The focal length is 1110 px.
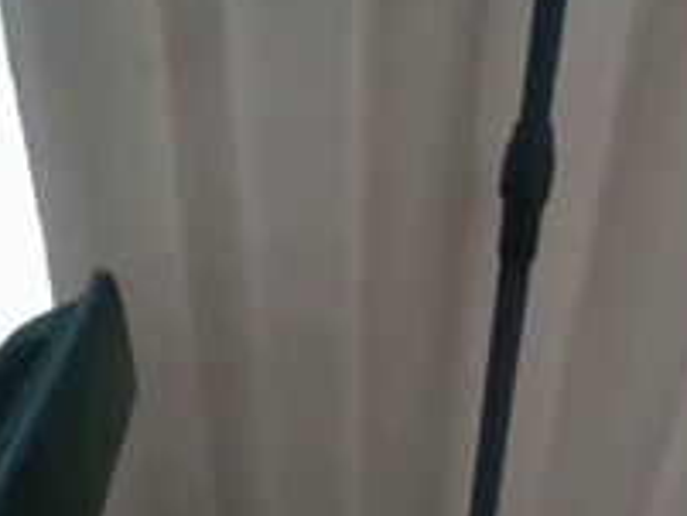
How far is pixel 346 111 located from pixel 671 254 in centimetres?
31.4

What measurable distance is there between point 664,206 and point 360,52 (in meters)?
0.29

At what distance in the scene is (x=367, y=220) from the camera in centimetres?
102.3

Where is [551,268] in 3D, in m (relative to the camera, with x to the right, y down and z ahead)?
(0.196, 0.011, 1.027)

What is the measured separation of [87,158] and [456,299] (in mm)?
344

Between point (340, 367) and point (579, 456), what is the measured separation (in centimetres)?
27.6

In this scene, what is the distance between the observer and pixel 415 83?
92.2cm

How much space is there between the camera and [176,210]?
3.404 feet

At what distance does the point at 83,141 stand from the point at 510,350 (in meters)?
0.43

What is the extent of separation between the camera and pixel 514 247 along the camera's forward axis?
72.4cm

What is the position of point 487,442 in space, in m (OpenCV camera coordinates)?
(0.110, 0.139, 0.824)

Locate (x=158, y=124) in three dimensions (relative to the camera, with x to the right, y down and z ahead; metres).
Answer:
(-0.152, -0.110, 0.991)

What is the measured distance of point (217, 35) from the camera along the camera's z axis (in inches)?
36.00

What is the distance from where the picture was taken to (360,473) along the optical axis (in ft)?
4.03

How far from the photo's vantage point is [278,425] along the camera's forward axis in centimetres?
111.9

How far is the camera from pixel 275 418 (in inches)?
43.85

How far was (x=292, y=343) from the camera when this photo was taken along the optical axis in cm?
107.2
